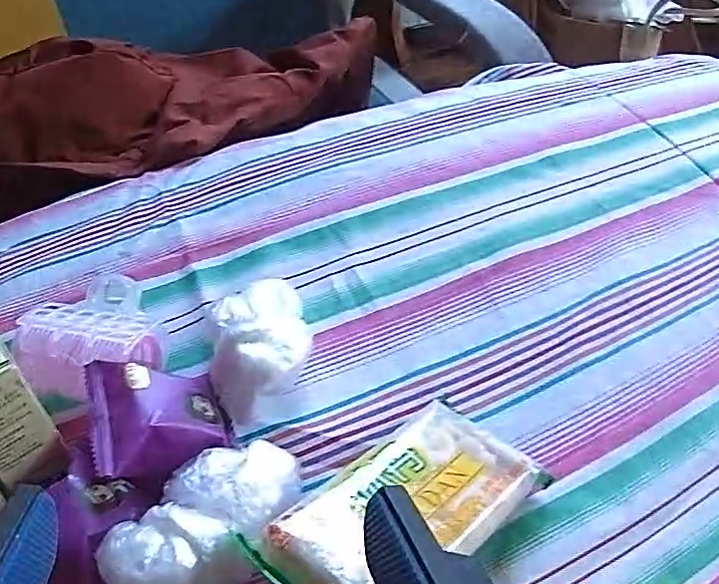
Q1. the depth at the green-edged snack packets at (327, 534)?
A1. It's roughly 6.9 inches from the lens.

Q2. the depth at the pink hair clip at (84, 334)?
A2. It's roughly 9.5 inches from the lens.

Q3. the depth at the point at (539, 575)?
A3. It's roughly 7.8 inches from the lens.

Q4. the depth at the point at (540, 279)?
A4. It's roughly 11.8 inches from the lens.

